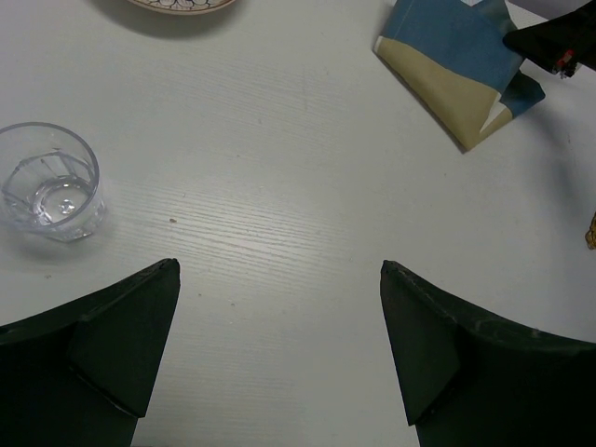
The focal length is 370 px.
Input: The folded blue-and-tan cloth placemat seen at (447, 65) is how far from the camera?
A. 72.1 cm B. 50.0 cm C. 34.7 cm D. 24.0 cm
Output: B. 50.0 cm
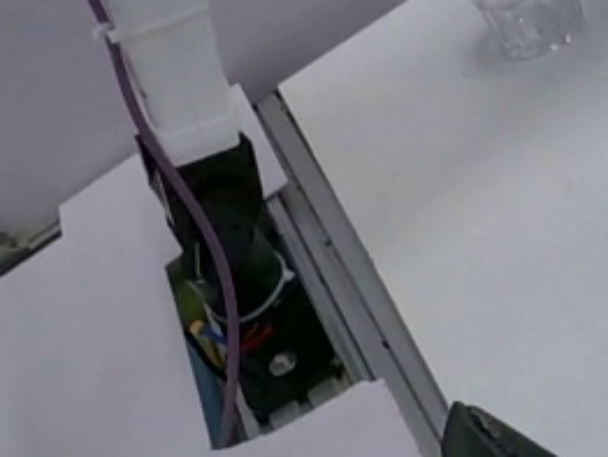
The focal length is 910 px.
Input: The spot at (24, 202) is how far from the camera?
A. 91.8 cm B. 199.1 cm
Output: A. 91.8 cm
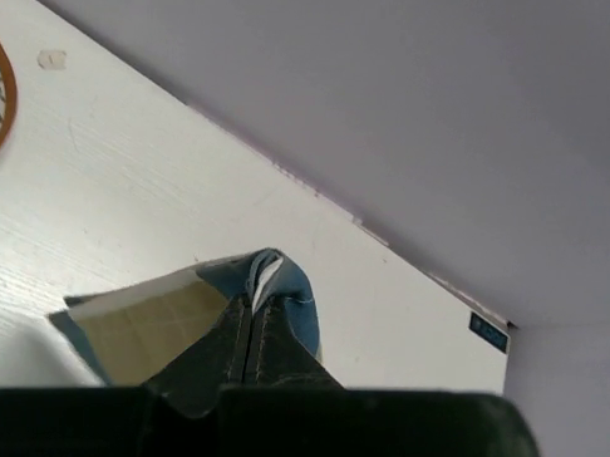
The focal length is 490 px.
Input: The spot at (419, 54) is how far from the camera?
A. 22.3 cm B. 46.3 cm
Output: B. 46.3 cm
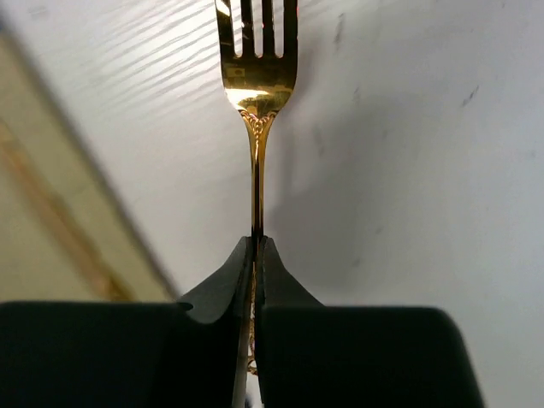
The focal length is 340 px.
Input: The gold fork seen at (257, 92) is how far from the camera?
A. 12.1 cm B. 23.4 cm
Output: A. 12.1 cm
